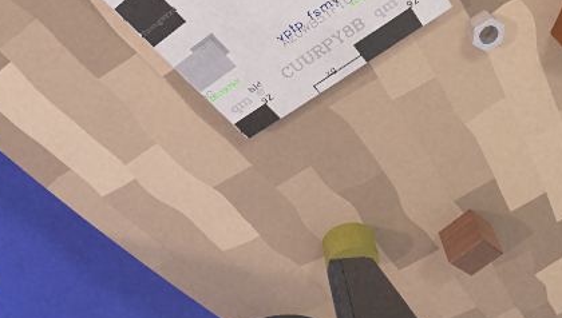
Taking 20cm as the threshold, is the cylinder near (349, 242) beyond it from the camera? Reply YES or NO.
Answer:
YES
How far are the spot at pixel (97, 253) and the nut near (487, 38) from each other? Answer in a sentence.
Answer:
They're about 56.1cm apart.
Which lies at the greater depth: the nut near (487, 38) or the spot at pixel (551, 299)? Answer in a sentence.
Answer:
It's the spot at pixel (551, 299).
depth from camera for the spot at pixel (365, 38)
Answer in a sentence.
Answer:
It's roughly 29.1cm from the lens.
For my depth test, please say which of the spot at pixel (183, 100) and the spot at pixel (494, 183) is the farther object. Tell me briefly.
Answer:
The spot at pixel (494, 183), I'd say.
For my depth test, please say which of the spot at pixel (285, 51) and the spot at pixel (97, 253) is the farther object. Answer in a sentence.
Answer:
I think the spot at pixel (97, 253).
